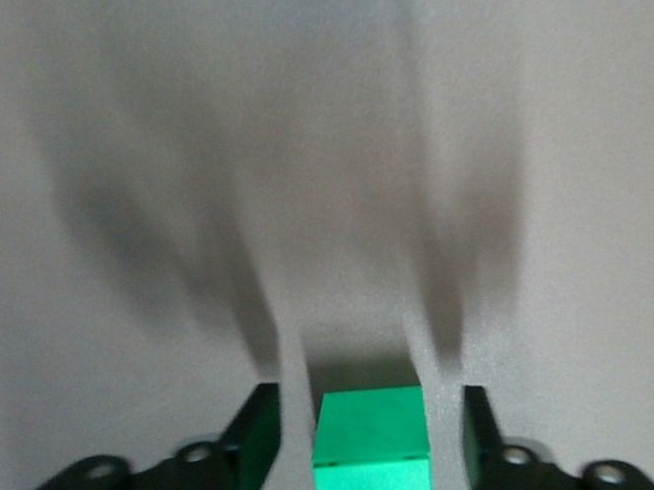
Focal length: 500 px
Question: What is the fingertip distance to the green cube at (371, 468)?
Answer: 31 millimeters.

